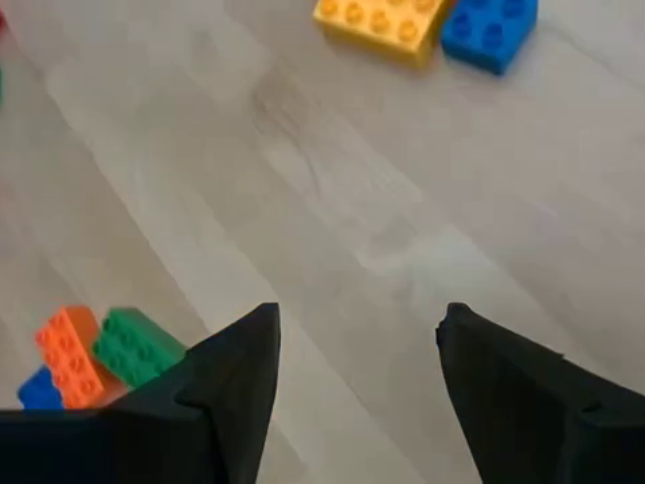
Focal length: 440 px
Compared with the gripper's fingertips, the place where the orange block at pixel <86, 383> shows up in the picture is lower.
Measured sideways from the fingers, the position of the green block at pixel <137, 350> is 11.7 cm left.
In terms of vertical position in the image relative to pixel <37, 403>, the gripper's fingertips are further up.
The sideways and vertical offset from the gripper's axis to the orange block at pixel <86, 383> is 15.3 cm left and 11.5 cm down.
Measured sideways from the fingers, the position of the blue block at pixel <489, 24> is 6.5 cm right.
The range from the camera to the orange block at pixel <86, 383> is 26.2 cm.
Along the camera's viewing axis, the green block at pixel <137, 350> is 25.1 cm out.
